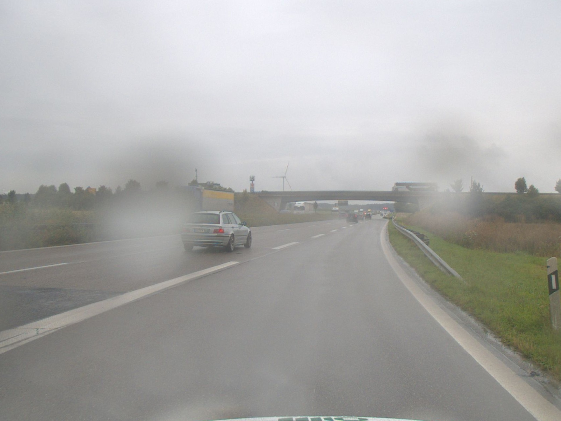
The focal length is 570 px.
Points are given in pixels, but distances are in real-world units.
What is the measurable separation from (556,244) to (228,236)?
14.3 metres

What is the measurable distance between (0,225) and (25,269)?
8731mm

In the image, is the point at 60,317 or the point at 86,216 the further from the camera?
the point at 86,216

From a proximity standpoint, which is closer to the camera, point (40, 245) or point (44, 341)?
point (44, 341)

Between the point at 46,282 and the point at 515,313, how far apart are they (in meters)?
8.39

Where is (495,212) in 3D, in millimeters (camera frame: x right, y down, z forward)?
(14561, 114, 37960)

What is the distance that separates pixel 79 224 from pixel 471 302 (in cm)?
1808

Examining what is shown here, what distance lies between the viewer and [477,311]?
8.93m

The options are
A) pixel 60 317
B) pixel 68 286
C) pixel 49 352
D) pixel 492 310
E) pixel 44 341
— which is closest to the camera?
pixel 49 352

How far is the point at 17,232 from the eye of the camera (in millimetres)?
19843

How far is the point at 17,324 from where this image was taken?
279 inches

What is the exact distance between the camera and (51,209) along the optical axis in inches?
989

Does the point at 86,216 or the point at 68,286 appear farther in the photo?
the point at 86,216

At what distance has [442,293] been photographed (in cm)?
1188

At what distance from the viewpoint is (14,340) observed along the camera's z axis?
20.9 ft

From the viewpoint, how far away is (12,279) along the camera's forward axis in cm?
1145

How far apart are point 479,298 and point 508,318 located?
190 cm

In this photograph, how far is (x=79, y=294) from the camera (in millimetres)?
9596

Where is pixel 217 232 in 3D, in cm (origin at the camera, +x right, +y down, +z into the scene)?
(-207, 67, 1864)

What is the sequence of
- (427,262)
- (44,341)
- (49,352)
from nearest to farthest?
(49,352) → (44,341) → (427,262)

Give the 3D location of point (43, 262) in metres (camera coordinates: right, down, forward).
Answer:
(-6.19, 1.29, 14.98)

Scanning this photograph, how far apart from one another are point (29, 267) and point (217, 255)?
599cm

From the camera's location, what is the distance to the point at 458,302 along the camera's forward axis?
1012 centimetres
